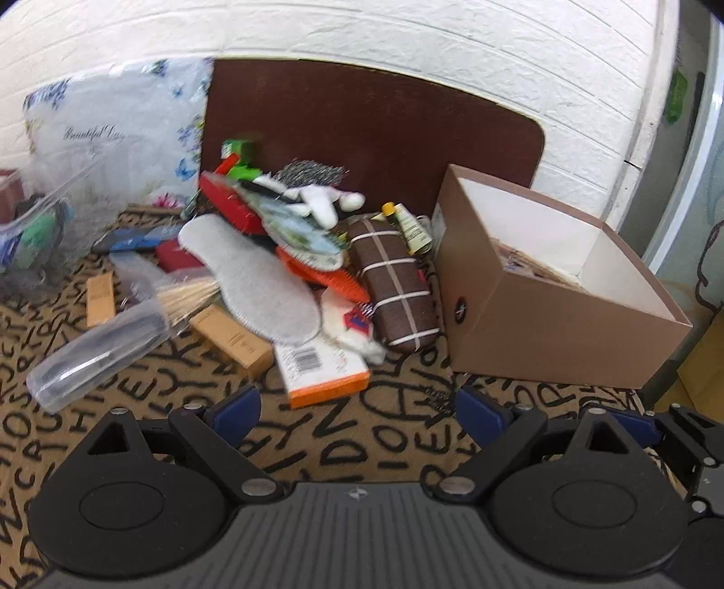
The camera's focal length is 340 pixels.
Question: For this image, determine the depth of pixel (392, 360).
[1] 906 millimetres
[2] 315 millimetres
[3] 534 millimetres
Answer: 2

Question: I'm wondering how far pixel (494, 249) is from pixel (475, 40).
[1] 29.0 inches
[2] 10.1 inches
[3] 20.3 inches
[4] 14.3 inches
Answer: 4

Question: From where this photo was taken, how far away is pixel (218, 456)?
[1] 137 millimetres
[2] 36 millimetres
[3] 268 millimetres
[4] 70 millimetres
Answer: 4

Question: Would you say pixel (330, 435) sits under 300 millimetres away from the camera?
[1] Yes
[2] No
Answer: 1

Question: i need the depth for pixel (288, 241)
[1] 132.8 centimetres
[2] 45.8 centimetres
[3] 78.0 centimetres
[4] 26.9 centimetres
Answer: 4

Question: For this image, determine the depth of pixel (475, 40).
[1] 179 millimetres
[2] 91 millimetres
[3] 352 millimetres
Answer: 3

